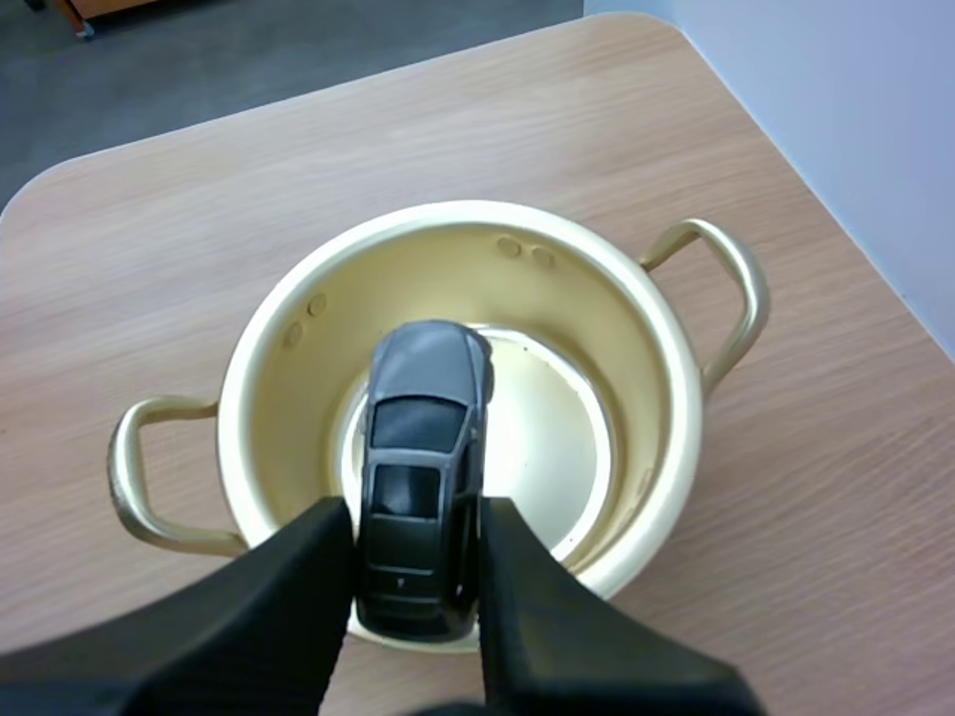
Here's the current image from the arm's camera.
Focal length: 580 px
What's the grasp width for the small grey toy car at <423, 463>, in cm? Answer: A grasp on the small grey toy car at <423, 463> requires a jaw opening of about 2.3 centimeters.
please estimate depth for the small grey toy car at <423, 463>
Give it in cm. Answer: The depth of the small grey toy car at <423, 463> is 11.0 centimeters.
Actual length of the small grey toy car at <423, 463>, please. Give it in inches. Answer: The longest side of the small grey toy car at <423, 463> is approximately 2.5 inches.
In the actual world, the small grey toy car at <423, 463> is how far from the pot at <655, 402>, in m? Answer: Straight-line distance, the small grey toy car at <423, 463> to the pot at <655, 402>: 0.116 meters.
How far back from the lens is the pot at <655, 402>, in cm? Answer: From the lens, the pot at <655, 402> is about 20.1 centimeters away.
